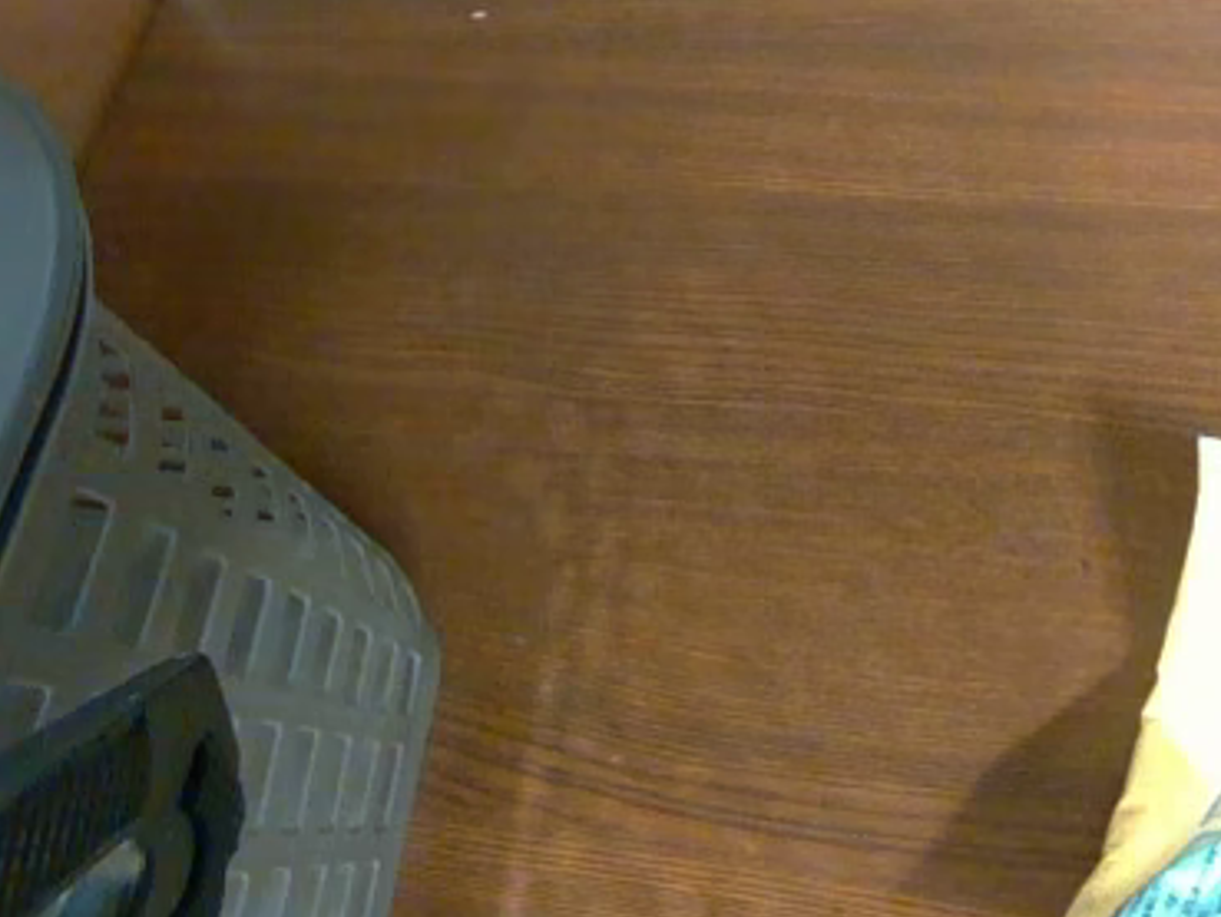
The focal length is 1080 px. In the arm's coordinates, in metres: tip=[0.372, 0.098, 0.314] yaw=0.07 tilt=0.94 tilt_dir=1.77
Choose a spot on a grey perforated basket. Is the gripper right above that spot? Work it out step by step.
Grey perforated basket: pixel (107, 541)
Spot straight below the gripper: (918, 836)
Error right in the image ≈ -0.157 m
Error up in the image ≈ 0.047 m
Image right, in the arm's axes = (cos(yaw), sin(yaw)) = (cos(0.07), sin(0.07)) = (0.998, 0.070)
Image up, in the arm's axes = (-sin(yaw), cos(yaw)) = (-0.070, 0.998)
Move = error right × image right + error up × image up = -0.157 × (0.998, 0.070) + 0.047 × (-0.070, 0.998) = (-0.160, 0.036) m
Target = tip + move = (0.372, 0.098) + (-0.160, 0.036) = (0.212, 0.134) m
Distance to move = √((-0.160)² + 0.036²) = 0.164 m
Lined up (within 0.02 m)? 0.164 ≥ 0.02, so no
